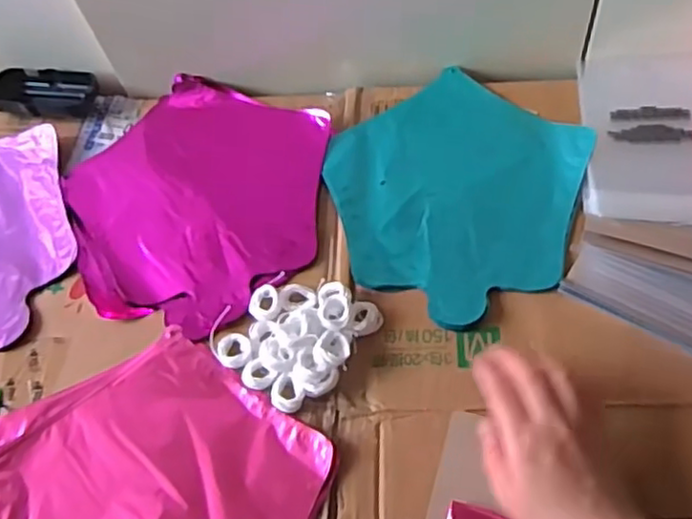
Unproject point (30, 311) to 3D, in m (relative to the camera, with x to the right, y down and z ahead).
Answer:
(-0.257, 0.042, 0.562)

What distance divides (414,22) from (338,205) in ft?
0.705

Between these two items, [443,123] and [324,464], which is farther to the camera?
[443,123]

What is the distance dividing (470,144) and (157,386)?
0.335m

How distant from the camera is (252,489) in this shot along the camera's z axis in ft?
1.525

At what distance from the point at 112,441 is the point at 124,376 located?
0.165ft

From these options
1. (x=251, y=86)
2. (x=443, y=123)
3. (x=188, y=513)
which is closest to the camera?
(x=188, y=513)

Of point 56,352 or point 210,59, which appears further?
point 210,59

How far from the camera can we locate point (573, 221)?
1.775 feet

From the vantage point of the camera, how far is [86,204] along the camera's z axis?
2.020 ft

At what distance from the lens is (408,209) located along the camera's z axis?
56.9cm

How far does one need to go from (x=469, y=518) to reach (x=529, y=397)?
92 mm

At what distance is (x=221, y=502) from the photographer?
46.3 centimetres

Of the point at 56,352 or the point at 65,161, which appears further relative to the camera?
the point at 65,161

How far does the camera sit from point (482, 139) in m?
0.600

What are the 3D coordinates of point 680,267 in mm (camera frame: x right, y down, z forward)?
(259, 6, 501)

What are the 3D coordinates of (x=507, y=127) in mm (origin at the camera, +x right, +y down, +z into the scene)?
(148, -121, 603)

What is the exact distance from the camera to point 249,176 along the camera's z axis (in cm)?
60.5

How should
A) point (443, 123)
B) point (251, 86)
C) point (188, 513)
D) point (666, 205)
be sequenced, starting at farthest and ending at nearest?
1. point (251, 86)
2. point (443, 123)
3. point (666, 205)
4. point (188, 513)

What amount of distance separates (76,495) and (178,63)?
0.407 meters

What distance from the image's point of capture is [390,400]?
48.8cm

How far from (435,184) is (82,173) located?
0.330 metres

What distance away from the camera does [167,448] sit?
483 mm
